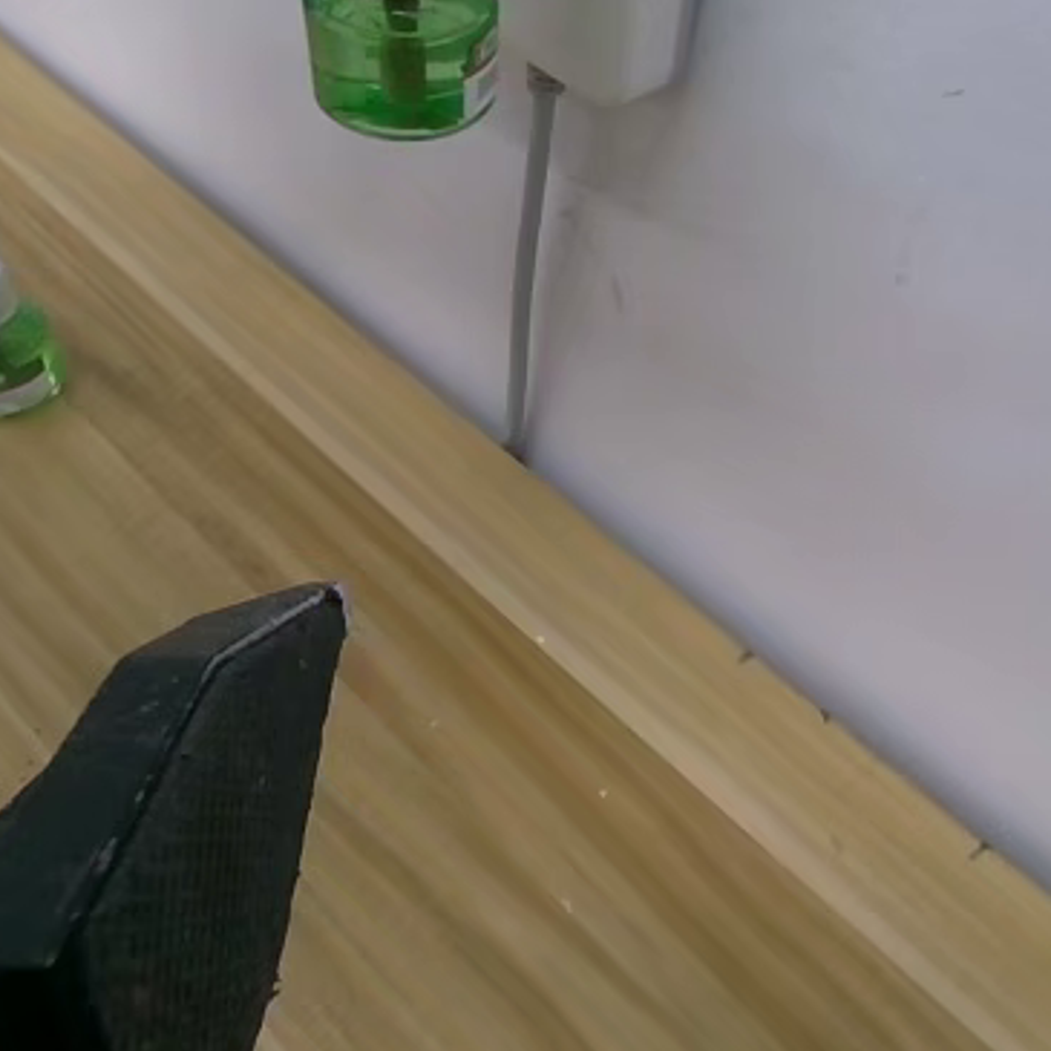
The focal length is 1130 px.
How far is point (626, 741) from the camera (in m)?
0.347
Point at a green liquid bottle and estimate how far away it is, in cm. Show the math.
Position in the image: (401, 64)
Endpoints: (312, 57), (496, 57)
Apparent size = 496 - 312 = 184 px
Actual size ≈ 4.0 cm
Distance from the camera = focal length * actual size / apparent size = 1130 * 4.0 / 184 = 24.6 cm
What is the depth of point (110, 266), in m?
0.463
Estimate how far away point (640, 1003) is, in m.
0.296
